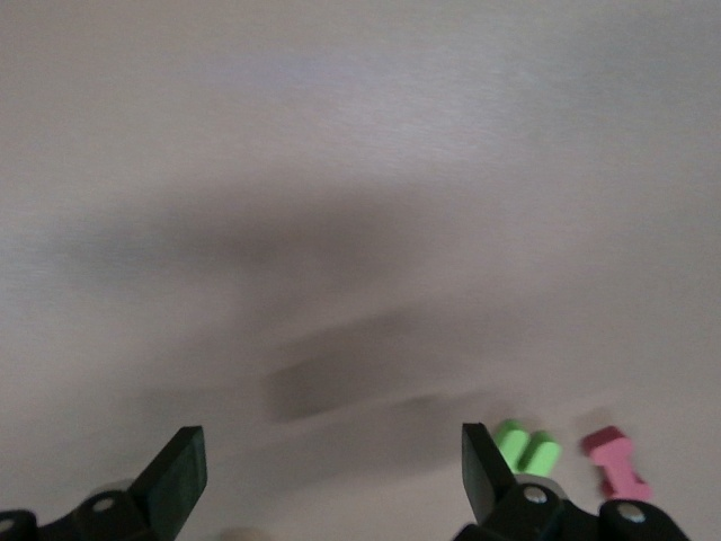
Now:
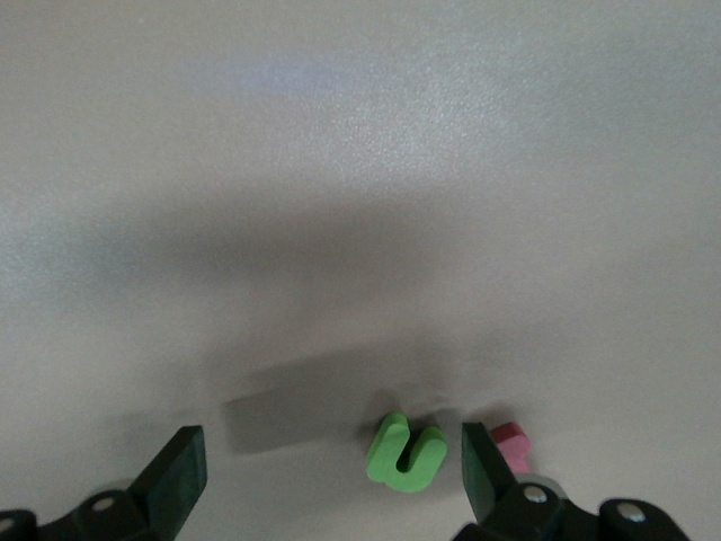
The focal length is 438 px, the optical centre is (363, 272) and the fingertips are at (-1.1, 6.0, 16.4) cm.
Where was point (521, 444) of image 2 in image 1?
[622, 448]
